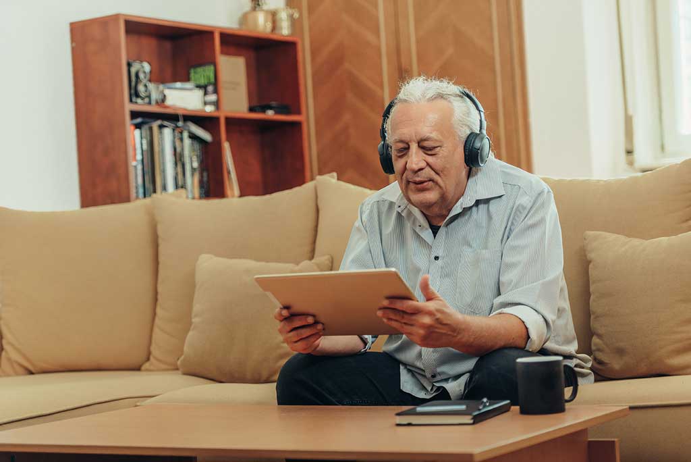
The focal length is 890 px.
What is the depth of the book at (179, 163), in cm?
379.3
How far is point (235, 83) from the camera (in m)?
4.10
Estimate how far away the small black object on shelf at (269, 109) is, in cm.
413.3
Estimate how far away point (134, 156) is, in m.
3.60
